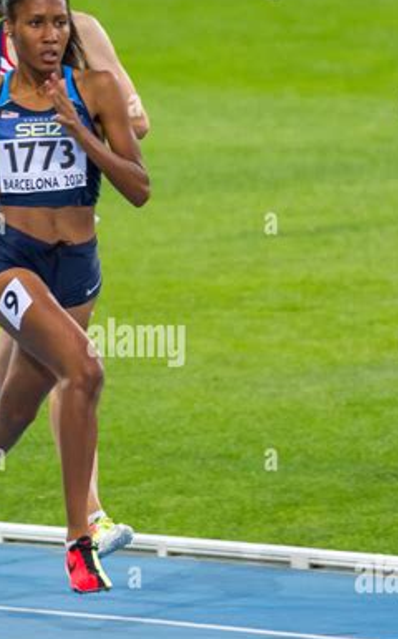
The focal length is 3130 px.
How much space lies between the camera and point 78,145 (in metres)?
10.2

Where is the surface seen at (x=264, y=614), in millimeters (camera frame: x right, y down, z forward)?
(222, 1000, 10582)

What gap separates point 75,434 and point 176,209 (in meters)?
8.50

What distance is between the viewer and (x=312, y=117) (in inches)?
848

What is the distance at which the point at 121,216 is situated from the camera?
18.7 meters

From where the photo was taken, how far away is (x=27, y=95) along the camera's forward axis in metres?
10.4

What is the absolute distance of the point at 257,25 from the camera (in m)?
24.8

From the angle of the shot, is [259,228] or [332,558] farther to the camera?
[259,228]

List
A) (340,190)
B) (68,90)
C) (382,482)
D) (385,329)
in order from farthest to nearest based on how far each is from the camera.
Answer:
1. (340,190)
2. (385,329)
3. (382,482)
4. (68,90)

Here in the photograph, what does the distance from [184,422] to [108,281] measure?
327 cm

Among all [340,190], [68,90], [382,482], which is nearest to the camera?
[68,90]

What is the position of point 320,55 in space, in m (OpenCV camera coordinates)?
(0.92, -1.98, 23.60)

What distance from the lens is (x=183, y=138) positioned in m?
20.9

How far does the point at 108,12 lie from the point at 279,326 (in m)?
9.73

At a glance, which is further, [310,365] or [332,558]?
[310,365]

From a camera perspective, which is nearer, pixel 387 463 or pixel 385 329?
pixel 387 463

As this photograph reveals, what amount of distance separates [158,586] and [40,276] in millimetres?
1299

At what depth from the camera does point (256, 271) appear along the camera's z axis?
1696cm

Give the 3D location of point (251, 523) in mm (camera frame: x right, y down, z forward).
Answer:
(201, 783, 12008)

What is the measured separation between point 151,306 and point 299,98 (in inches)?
253

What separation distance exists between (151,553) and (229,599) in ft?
2.55

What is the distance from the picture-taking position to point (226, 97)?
22.3 metres

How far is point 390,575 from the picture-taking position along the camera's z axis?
1098cm
